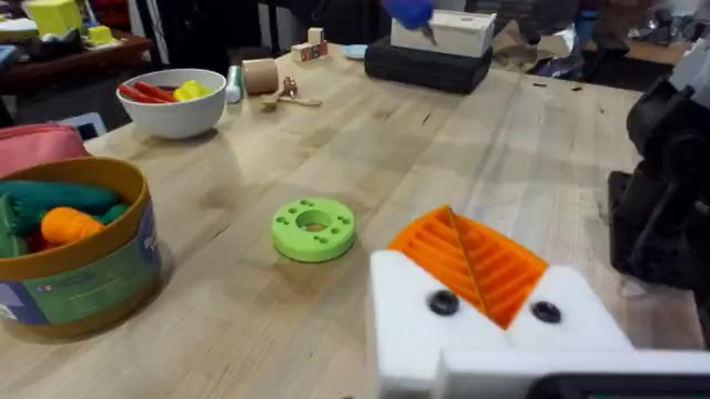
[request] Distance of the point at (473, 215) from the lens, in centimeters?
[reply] 46.8 cm
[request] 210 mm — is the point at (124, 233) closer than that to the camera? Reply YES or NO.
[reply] NO
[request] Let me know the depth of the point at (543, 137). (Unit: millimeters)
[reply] 636 mm
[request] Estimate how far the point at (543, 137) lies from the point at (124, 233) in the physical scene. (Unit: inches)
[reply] 23.3 in
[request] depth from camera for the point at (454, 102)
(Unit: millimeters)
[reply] 750 mm
